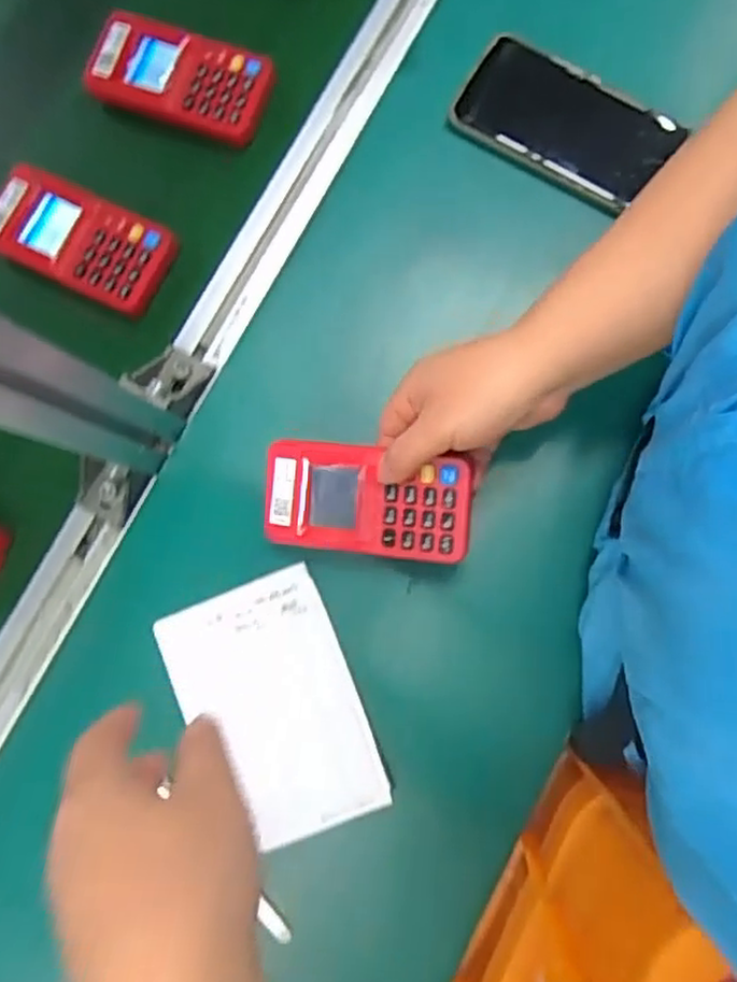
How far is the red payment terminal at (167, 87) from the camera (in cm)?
52.9
